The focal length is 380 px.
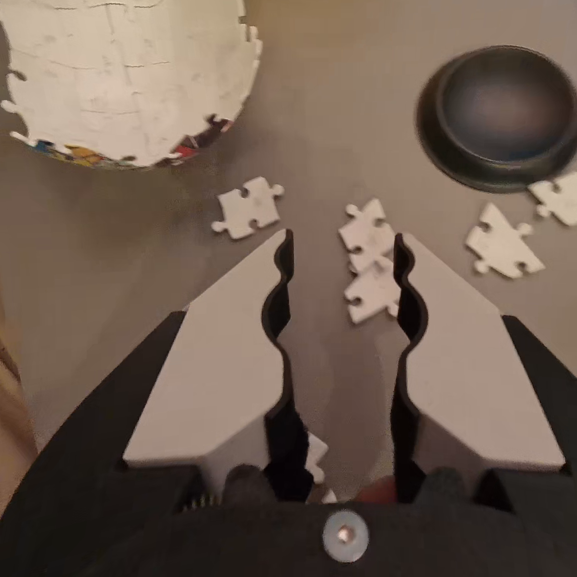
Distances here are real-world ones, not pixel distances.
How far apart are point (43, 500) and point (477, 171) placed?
20.0 cm

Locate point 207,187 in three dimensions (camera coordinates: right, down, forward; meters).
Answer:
(-0.042, -0.058, 0.221)

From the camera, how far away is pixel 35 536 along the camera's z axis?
6.0 centimetres

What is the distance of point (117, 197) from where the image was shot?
0.230 metres

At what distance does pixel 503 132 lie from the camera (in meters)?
0.178

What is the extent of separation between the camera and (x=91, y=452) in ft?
0.229

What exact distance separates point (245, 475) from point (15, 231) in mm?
233

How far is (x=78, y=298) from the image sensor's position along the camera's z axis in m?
0.221

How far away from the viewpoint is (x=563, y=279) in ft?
0.555

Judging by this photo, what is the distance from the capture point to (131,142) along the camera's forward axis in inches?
7.84

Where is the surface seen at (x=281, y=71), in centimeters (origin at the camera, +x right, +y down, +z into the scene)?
(-0.1, -13.1, 22.7)

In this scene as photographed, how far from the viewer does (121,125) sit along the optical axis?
20.9 cm

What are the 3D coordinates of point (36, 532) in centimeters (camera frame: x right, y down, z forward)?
(-3.3, 3.3, 6.1)

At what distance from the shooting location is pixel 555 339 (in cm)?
16.5

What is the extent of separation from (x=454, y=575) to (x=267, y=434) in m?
0.037
